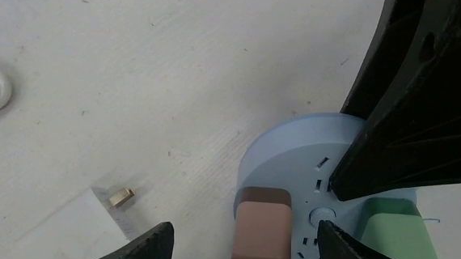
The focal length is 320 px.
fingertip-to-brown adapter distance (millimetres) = 19
